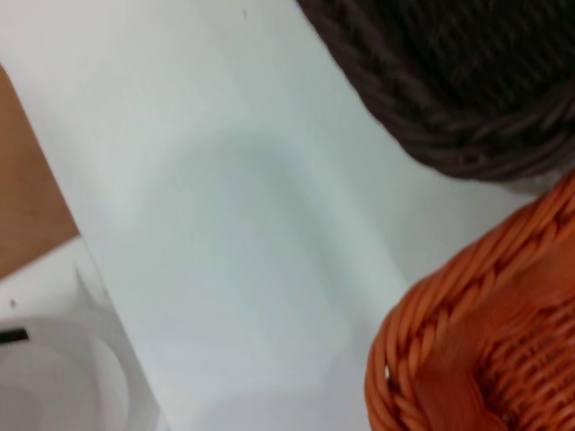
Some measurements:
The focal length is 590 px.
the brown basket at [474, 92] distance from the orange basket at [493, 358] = 11.0 centimetres.
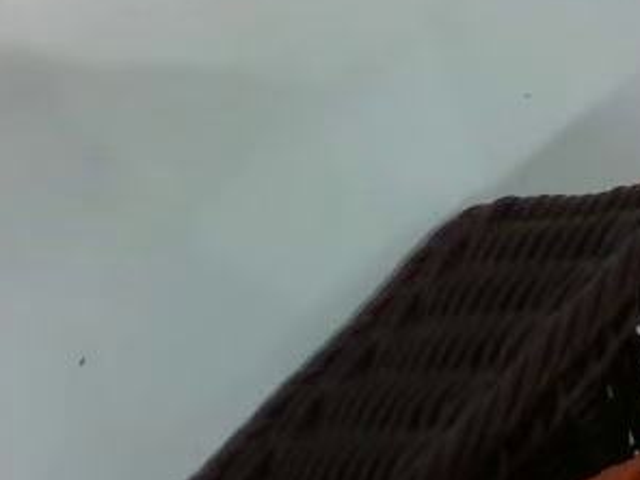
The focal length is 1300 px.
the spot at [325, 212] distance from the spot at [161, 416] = 7.2 centimetres.
